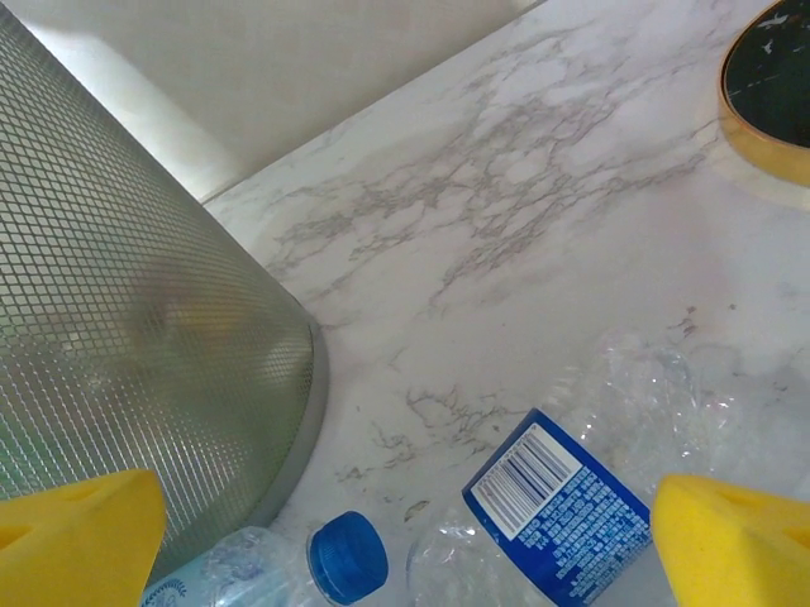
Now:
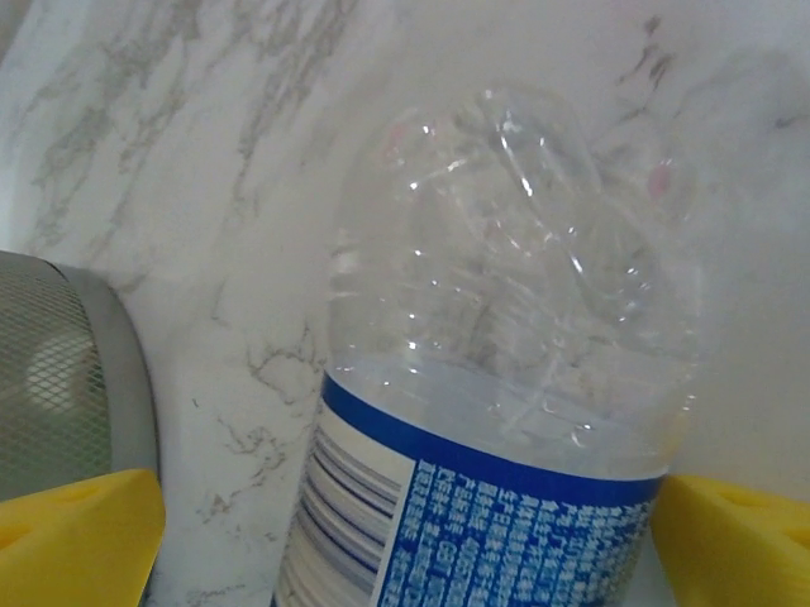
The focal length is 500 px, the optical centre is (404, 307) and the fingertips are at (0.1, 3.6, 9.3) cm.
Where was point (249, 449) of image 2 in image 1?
[390, 446]
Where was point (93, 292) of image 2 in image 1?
[311, 321]
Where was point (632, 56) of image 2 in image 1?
[677, 319]
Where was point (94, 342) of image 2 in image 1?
[312, 349]
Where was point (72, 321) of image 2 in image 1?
[303, 333]
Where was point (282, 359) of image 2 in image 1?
[432, 401]
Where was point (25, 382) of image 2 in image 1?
[265, 357]
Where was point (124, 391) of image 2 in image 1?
[317, 384]
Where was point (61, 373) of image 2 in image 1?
[289, 359]
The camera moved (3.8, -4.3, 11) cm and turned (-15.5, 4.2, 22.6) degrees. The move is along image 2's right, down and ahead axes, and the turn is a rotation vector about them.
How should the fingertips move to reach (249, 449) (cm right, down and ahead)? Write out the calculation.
Same point in image 1: (390, 446)
Lens distortion: small
With the camera's turn undone = (390, 446) rotated by (15.5, -4.2, -22.6) degrees = (382, 313)
Shift in y = 313 - 449 = -136 px
Pixels from centre = 313 - 307 = 6 px
Depth = (focal length × move down - pixels from centre × move ahead) / shift = (500 × (-4.3) - 6 × 11) / (-136) = (-2150 - 66) / (-136) = -2216 / (-136) = 16.3 cm
Right of the camera = (x - centre x) × depth / focal length = (249 - 404) × 16.3 / 500 = -5.1 cm
Down from the camera = (y - centre y) × depth / focal length = (449 - 307) × 16.3 / 500 = 4.6 cm
Offset = (right, down, depth) - fingertips = (-5.1, 4.6, 16.3) - (0.1, 3.6, 9.3) = (-5.2, 1.0, 7.0) cm
If I closed now, would that point be between the fingertips? no
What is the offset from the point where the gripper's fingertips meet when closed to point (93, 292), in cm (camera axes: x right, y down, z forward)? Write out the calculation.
Same point in image 1: (311, 321)
Lens distortion: small
With the camera's turn undone = (311, 321) rotated by (15.5, -4.2, -22.6) degrees = (257, 230)
Shift in x = 257 - 93 = 164 px
Pixels from centre = 257 - 404 = -147 px
Depth = (focal length × move right - pixels from centre × move ahead) / shift = (500 × 3.8 - (-147) × 11) / 164 = (1900 - (-1617)) / 164 = 3517 / 164 = 21.4 cm
Right of the camera ≈ -13.5 cm
Down from the camera ≈ -0.6 cm
Offset = (right, down, depth) - fingertips = (-13.5, -0.6, 21.4) - (0.1, 3.6, 9.3) = (-13.6, -4.2, 12.1) cm
If I closed now, would that point be between the fingertips? no
